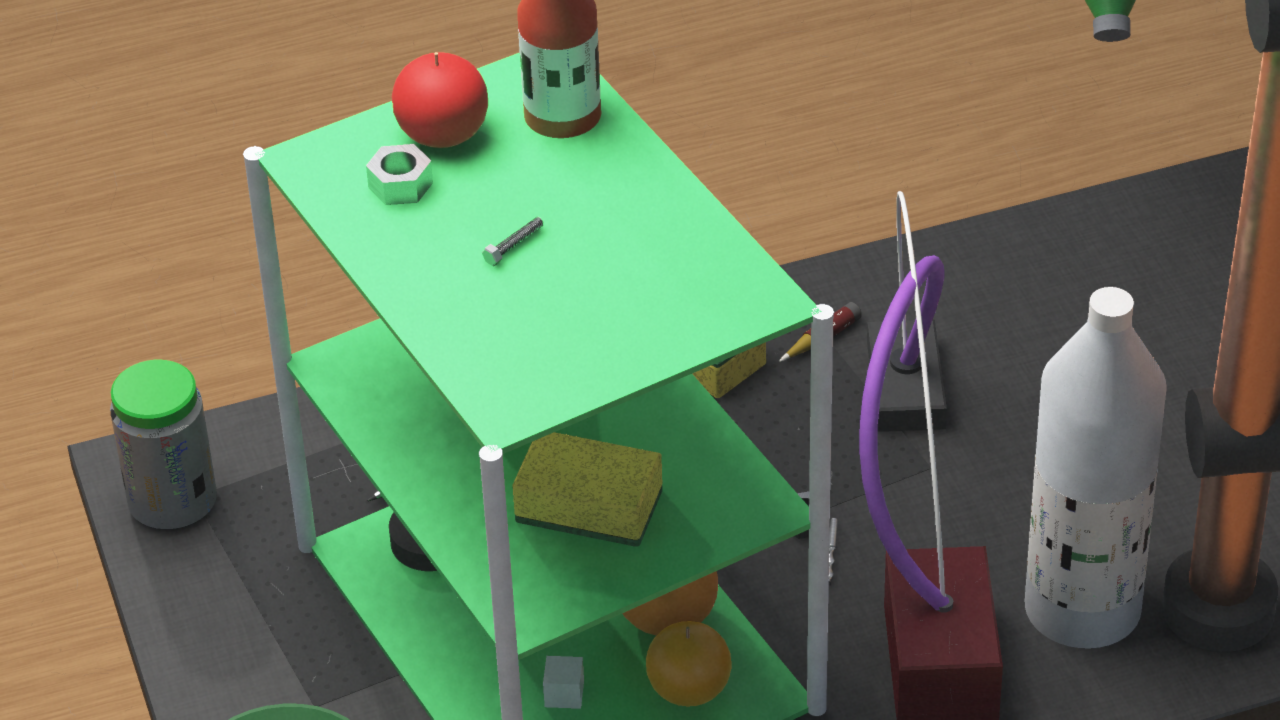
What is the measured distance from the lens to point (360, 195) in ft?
7.56

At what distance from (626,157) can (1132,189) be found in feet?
2.34

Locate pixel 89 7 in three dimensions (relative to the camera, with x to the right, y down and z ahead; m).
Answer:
(-0.715, -0.458, 4.372)

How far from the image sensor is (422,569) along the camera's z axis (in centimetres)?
258.2

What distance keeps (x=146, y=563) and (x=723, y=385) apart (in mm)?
481

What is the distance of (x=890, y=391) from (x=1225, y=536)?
343mm

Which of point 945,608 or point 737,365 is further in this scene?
point 737,365

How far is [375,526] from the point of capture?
2618 mm

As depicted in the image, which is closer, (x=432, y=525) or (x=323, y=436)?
(x=432, y=525)

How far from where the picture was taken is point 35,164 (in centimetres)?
414.4

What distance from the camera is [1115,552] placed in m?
2.45

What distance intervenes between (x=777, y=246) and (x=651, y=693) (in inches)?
61.63

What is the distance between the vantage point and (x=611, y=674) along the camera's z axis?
2.50 metres

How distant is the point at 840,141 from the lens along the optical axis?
13.567 ft

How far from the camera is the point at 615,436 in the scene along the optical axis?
7.892ft

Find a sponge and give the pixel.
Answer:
[588, 488]

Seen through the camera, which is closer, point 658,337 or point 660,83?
point 658,337

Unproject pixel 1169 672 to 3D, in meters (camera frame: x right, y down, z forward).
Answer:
(0.392, 0.232, 2.497)

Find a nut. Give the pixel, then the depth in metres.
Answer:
(395, 165), 2.313 metres
